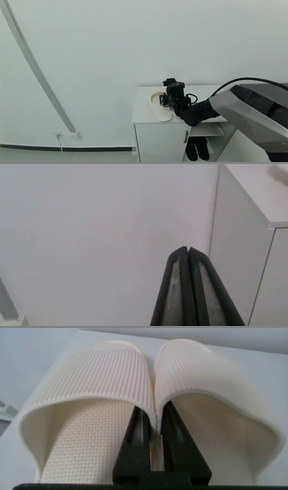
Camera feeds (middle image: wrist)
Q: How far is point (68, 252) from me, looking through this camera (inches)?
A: about 26 inches
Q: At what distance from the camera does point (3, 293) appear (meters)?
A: about 0.70 meters
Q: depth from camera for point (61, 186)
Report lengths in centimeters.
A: about 58 centimeters
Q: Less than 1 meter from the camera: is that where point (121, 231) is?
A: yes
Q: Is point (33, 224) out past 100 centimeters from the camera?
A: no
